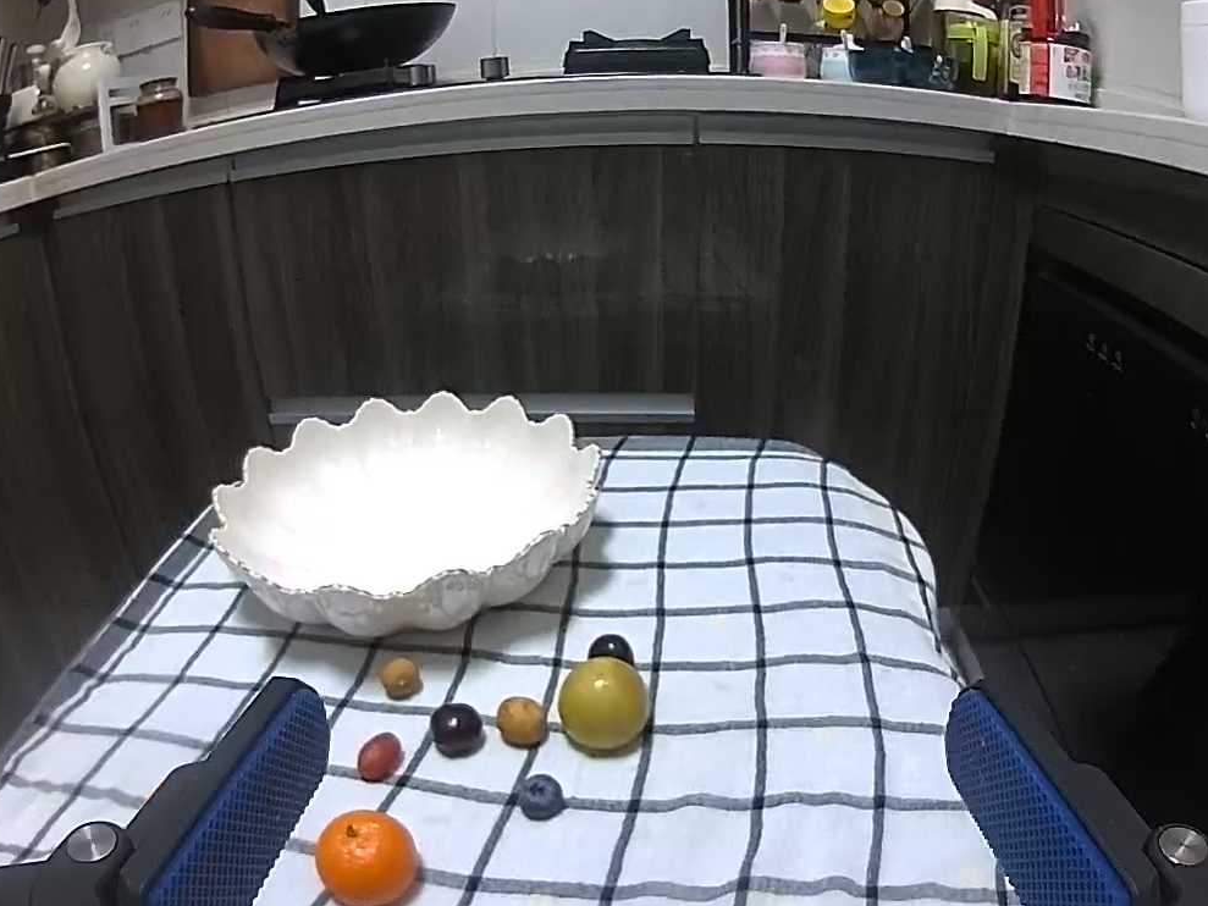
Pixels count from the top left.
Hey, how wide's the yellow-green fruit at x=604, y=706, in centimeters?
5

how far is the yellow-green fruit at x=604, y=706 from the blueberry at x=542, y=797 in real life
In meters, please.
0.06

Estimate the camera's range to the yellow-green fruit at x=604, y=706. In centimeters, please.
36

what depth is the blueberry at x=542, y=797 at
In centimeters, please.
33

